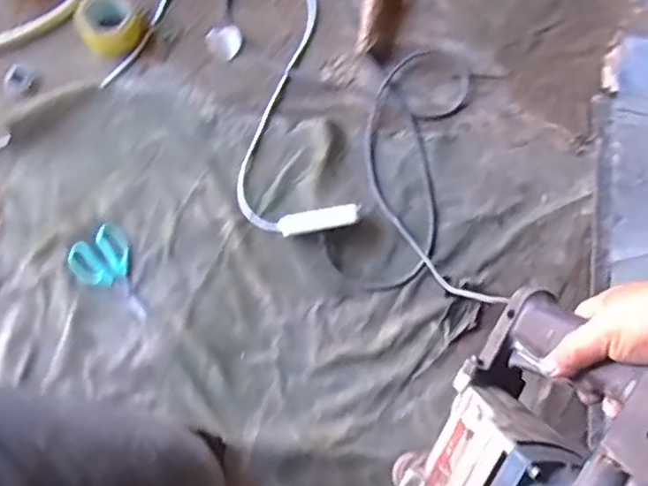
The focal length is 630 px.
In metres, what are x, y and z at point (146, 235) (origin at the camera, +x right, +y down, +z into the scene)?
(-0.318, -0.013, 1.124)

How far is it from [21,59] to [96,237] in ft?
1.20

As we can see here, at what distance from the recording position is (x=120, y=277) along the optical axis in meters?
1.10

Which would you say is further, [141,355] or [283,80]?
[283,80]

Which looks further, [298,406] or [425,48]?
[425,48]

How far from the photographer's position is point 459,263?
3.749ft

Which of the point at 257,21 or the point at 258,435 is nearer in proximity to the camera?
the point at 258,435

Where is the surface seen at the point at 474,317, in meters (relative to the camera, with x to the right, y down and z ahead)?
(0.264, 0.131, 1.103)

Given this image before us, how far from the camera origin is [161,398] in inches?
41.40

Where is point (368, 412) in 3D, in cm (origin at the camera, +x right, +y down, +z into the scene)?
(7.6, 29.2, 108.3)

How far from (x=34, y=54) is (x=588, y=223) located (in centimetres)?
106.4

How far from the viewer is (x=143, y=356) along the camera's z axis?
3.483 feet

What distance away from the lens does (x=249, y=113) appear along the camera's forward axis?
47.60 inches

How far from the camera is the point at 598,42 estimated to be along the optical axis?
1252 millimetres

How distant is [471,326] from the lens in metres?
1.10

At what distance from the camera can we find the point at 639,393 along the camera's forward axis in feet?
1.32

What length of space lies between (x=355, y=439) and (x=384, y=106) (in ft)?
2.02

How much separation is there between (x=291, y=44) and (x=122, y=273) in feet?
1.81

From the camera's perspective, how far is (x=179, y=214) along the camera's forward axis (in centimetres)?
113.4

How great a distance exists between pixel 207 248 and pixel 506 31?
29.15 inches

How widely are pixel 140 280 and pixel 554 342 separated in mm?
805
